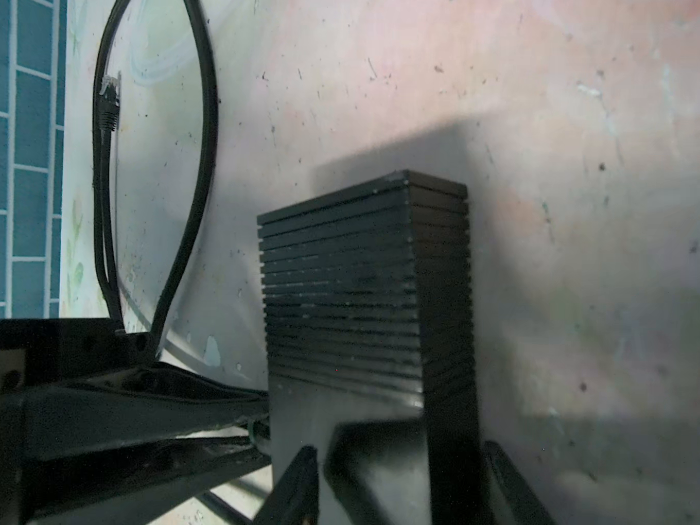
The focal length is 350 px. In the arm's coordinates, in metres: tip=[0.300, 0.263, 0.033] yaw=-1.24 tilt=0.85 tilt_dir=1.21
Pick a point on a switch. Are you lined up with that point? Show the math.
Switch: at (344, 289)
Where the gripper would land, going straight down: (388, 463)
Error right in the picture ≈ -0.006 m
Error up in the picture ≈ 0.044 m
Picture right, in the arm's axes = (cos(yaw), sin(yaw)) = (cos(-1.24), sin(-1.24)) = (0.325, -0.946)
Picture up, in the arm's axes = (-sin(yaw), cos(yaw)) = (0.946, 0.325)
Move = error right × picture right + error up × picture up = -0.006 × (0.325, -0.946) + 0.044 × (0.946, 0.325) = (0.040, 0.020) m
New position = tip + move = (0.300, 0.263) + (0.040, 0.020) = (0.340, 0.283) m
Length of the move = √(0.040² + 0.020²) = 0.045 m
Lined up (within 0.02 m)? 0.045 ≥ 0.02, so no
